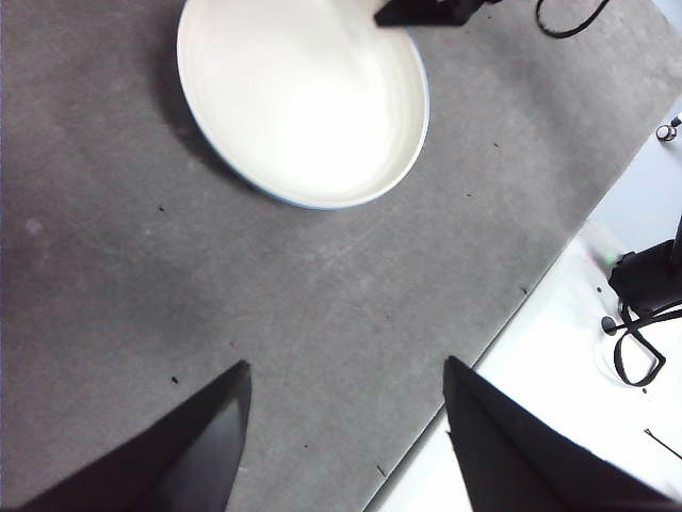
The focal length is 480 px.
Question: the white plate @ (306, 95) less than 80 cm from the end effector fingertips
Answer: Yes.

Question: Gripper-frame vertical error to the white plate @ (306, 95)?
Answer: Up 5.4 cm.

